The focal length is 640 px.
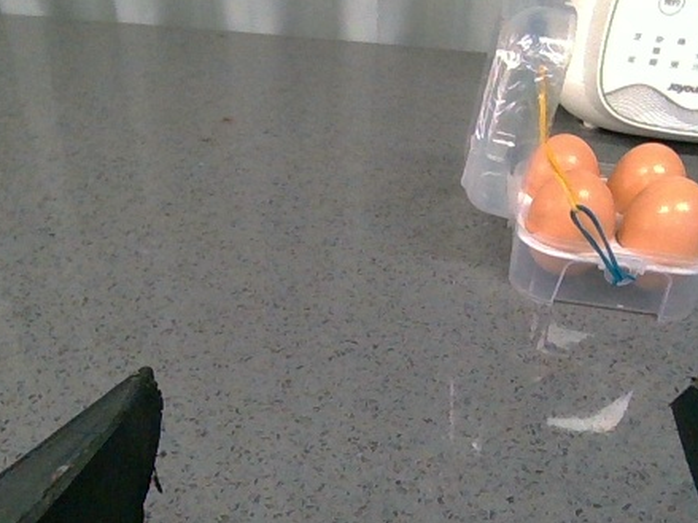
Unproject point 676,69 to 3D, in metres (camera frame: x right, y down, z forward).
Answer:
(0.240, -0.141, 0.456)

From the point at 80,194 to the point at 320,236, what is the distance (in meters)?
0.160

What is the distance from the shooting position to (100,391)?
26.1 cm

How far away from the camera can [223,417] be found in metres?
0.251

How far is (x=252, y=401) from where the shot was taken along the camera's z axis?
25.9cm

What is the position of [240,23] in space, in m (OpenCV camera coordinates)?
(-0.131, -0.290, 0.771)

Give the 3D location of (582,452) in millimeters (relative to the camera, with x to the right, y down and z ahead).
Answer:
(90, 73, 242)

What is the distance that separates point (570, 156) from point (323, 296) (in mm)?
147

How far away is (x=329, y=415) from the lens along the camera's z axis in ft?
0.831

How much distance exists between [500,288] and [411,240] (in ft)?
0.207

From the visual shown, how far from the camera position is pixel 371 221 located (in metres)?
0.388

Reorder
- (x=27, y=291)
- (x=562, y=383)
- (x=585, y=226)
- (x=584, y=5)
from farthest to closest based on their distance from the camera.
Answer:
1. (x=584, y=5)
2. (x=27, y=291)
3. (x=585, y=226)
4. (x=562, y=383)

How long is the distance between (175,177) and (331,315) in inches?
7.20

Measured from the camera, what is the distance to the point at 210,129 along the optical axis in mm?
504

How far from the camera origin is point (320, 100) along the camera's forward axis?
574mm

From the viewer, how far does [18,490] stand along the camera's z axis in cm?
7.2

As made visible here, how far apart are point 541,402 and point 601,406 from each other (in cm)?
2.5

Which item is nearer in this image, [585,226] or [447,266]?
[585,226]

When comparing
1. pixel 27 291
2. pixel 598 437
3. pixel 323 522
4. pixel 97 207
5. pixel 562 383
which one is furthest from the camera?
pixel 97 207

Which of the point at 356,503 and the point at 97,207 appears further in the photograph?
the point at 97,207

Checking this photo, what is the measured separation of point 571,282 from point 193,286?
19.0 centimetres

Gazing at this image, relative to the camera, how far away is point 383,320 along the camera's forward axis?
1.003 feet
